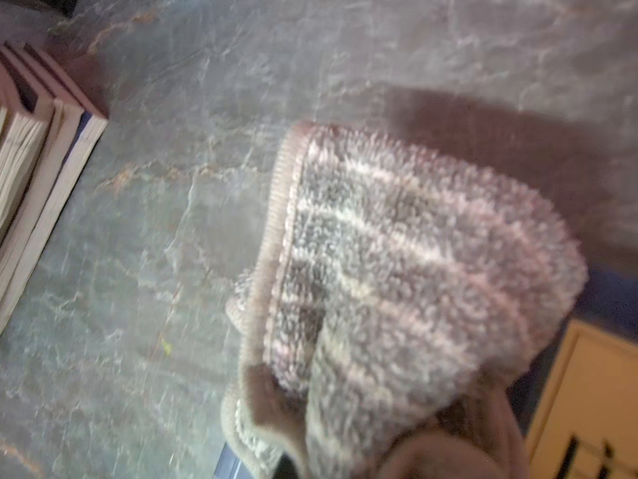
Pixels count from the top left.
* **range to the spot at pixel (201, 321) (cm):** 15
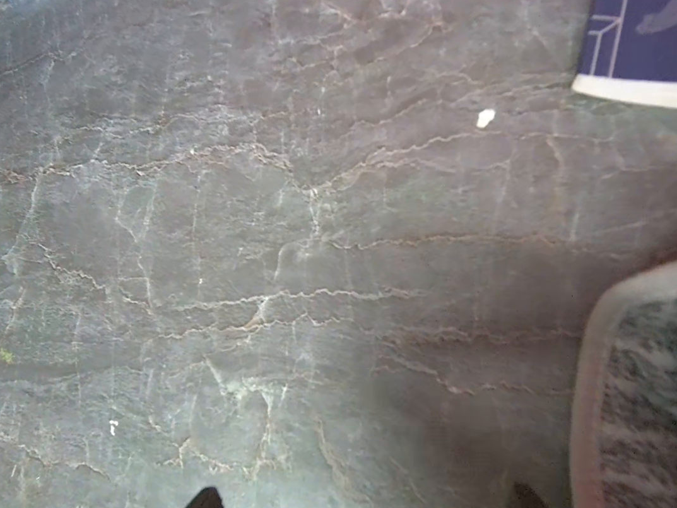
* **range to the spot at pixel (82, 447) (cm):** 17
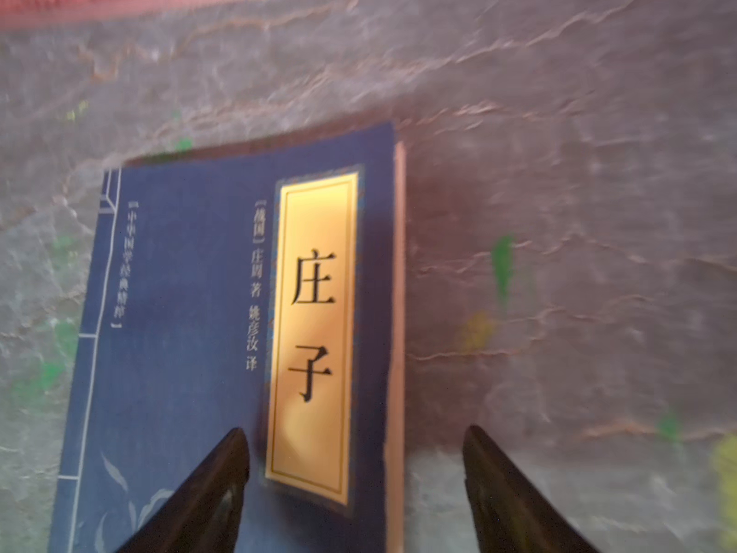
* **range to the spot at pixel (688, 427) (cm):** 12
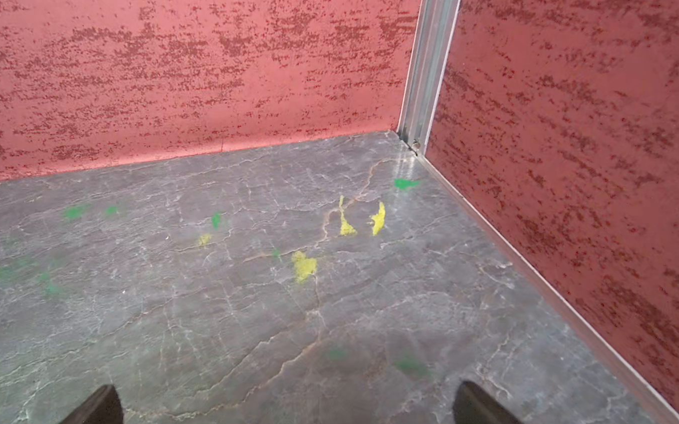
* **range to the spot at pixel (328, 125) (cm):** 48
